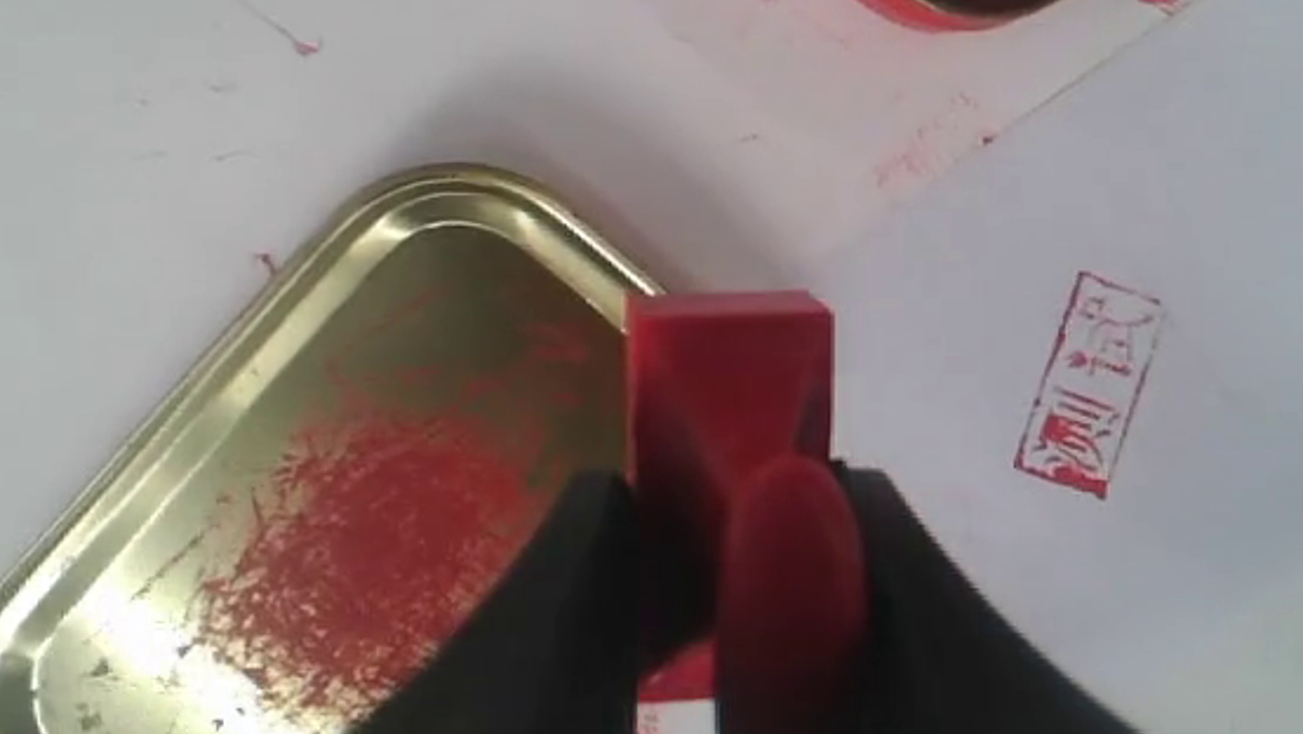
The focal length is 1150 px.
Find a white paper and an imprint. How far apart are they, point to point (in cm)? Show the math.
White paper: at (1280, 205), depth ≈ 23.0 cm
Imprint: at (1092, 412), depth ≈ 22.5 cm
Gap across the image ≈ 5.6 cm
Depth gap = 23.0 − 22.5 = 0.5 cm
Straight-line distance = √(gap across the image² + depth gap²) = √(5.6² + 0.5²) = 5.6 cm
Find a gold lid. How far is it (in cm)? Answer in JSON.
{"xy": [436, 302], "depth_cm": 20.2}
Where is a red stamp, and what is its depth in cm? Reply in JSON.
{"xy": [732, 382], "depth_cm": 11.7}
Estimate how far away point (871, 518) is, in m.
0.104
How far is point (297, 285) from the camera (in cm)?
19.5
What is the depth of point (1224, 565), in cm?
22.9
